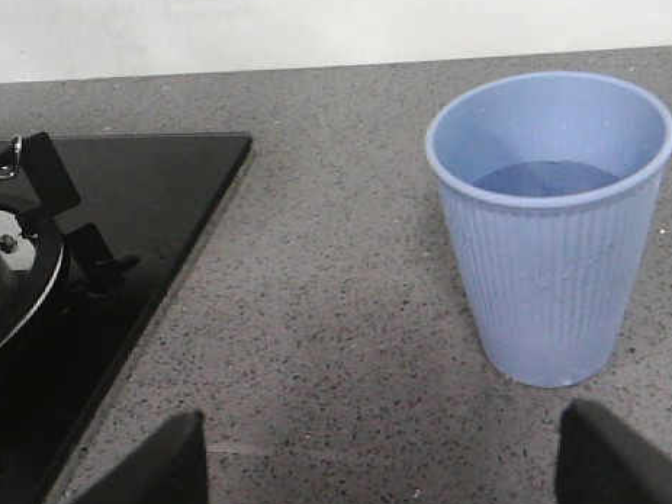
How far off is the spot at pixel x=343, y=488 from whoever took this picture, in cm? About 27.2 cm.
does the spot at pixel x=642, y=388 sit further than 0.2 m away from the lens Yes.
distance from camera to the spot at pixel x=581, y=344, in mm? About 263 mm.
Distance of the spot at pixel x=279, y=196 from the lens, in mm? About 435 mm.
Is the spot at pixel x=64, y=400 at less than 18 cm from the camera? No.
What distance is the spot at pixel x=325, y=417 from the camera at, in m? About 0.299 m.
